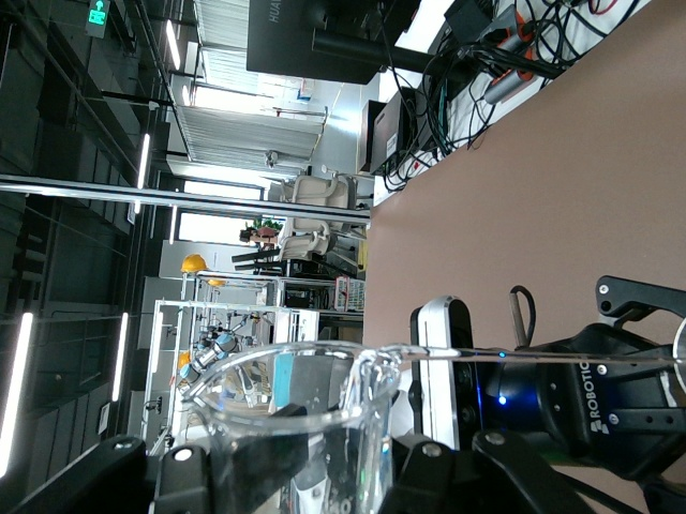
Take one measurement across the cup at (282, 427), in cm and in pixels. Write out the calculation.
Actual size ≈ 5.2 cm
Edges: (207, 427), (388, 427)
Size in the image = 388 - 207 = 181 px
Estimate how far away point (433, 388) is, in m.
0.23
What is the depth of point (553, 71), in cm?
59.1
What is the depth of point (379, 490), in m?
0.09
